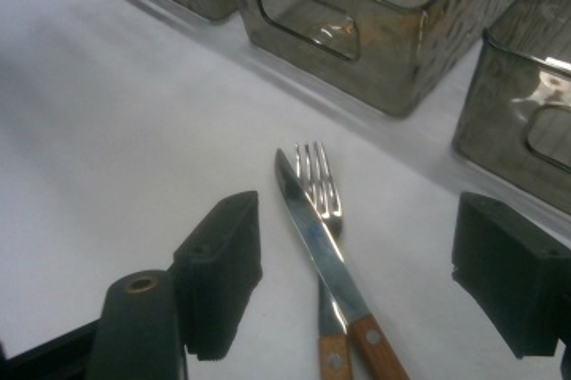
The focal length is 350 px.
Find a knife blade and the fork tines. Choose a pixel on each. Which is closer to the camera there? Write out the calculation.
Knife blade: pixel (315, 231), depth ~ 18.5 cm
Fork tines: pixel (317, 172), depth ~ 20.9 cm
Comparison: 18.5 < 20.9
Closer: knife blade
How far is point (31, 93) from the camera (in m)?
0.27
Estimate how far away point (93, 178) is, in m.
0.23
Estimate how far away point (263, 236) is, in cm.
19.3
